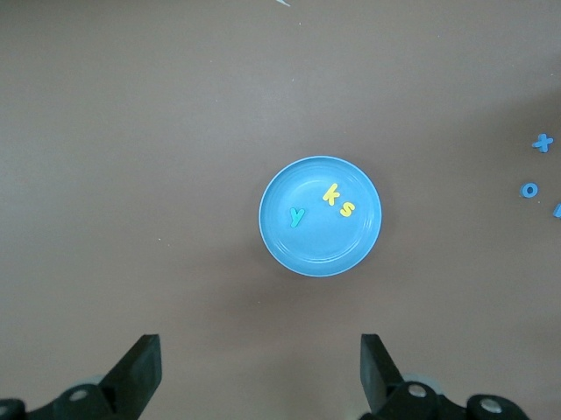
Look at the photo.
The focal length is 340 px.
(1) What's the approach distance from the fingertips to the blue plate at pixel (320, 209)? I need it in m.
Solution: 0.401 metres
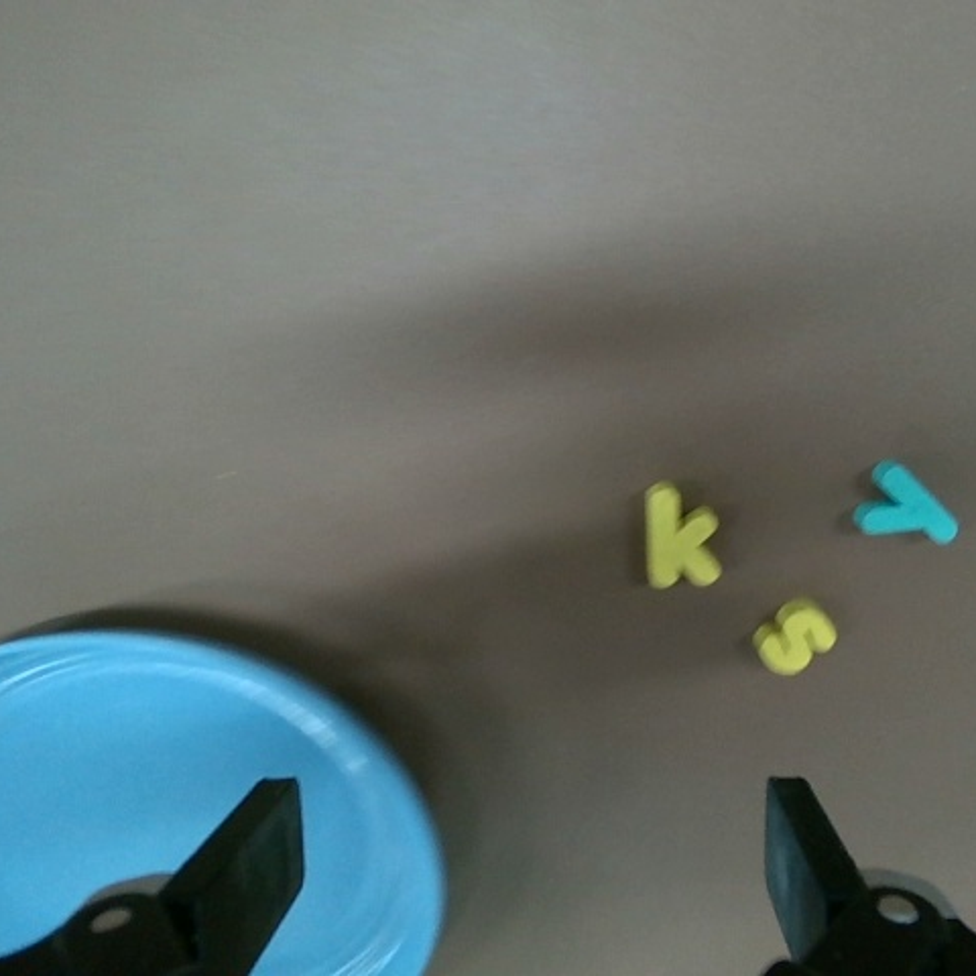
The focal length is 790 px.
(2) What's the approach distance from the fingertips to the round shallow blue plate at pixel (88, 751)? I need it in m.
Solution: 0.095 metres
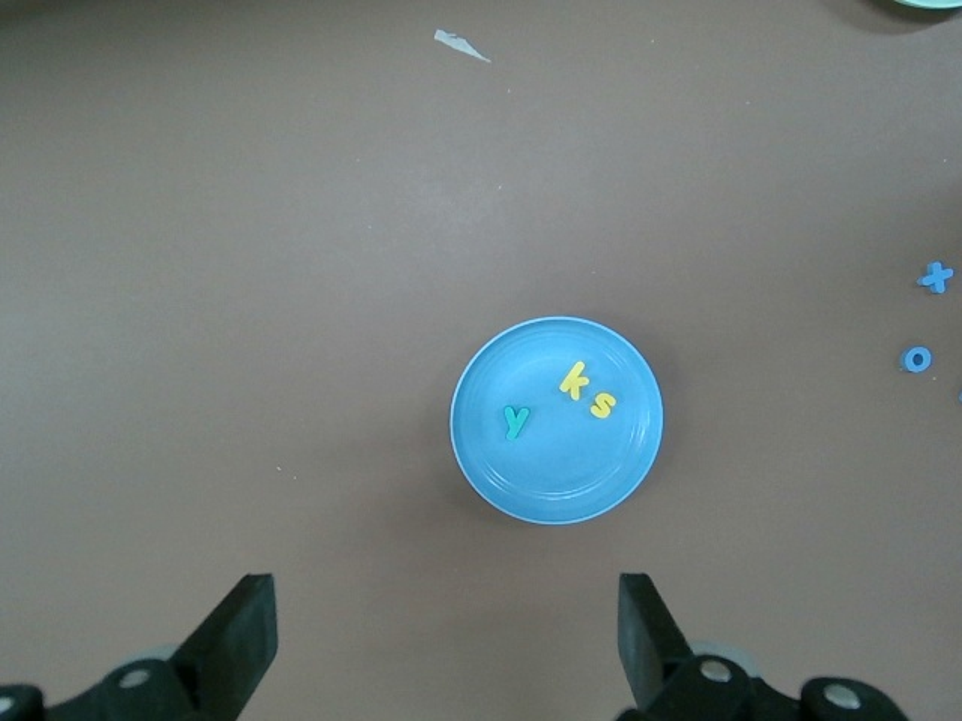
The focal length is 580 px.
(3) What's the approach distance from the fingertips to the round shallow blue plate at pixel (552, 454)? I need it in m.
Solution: 0.392 metres
